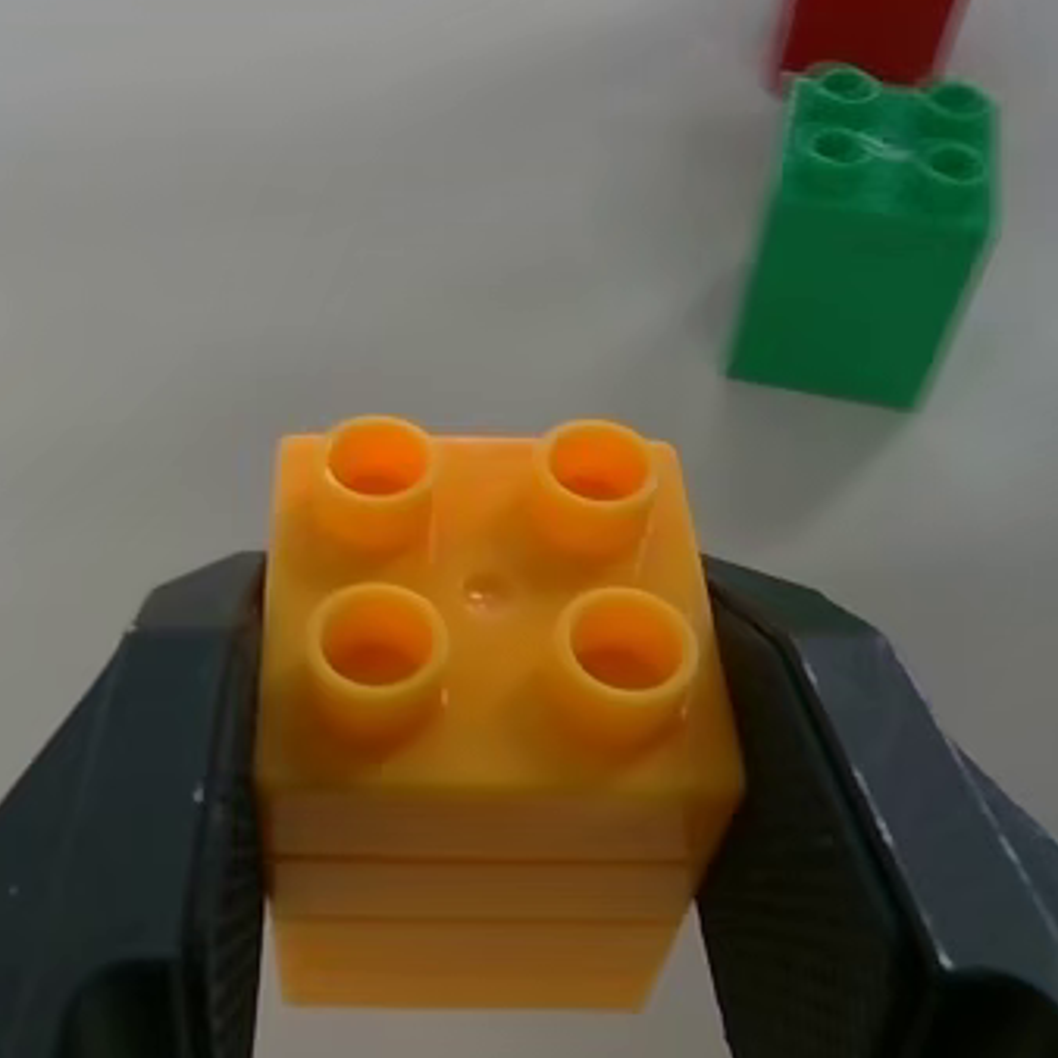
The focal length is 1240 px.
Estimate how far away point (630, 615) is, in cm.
8.0
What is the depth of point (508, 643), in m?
0.084
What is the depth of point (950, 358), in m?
0.216
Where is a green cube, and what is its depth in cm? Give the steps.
Location: (878, 217)
Endpoints: (839, 397), (909, 89)
Span in pixels = √((909 − 839)² + (397 − 89)²) = 316 px
Physical span ≈ 5.2 cm
Depth = focal length × physical span / span in pixels = 1240 × 5.2 / 316 = 20.4 cm
